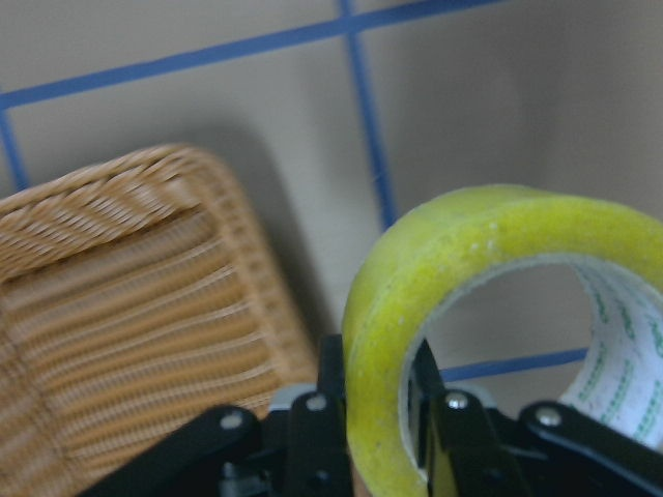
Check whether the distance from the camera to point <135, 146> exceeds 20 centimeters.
Yes
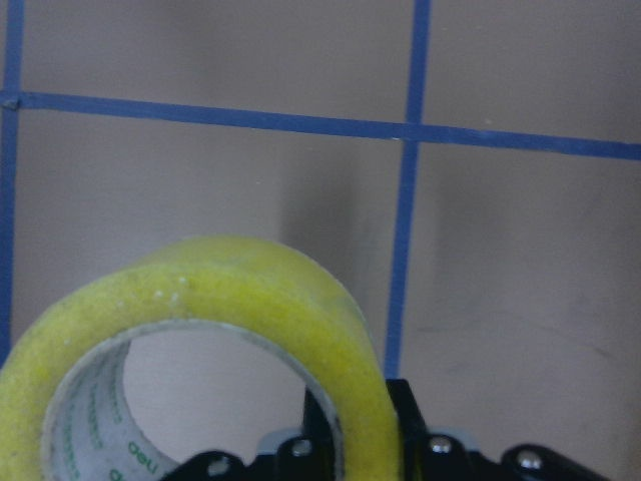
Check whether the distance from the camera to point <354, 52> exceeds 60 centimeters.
No
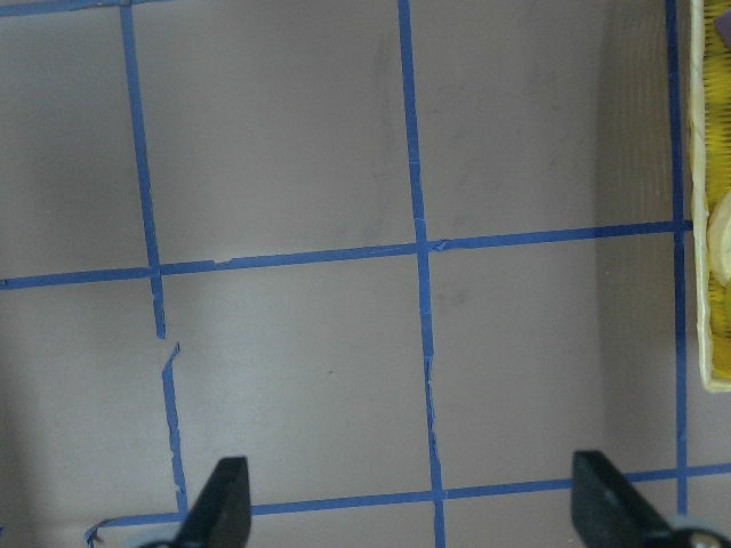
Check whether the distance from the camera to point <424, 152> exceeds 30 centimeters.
Yes
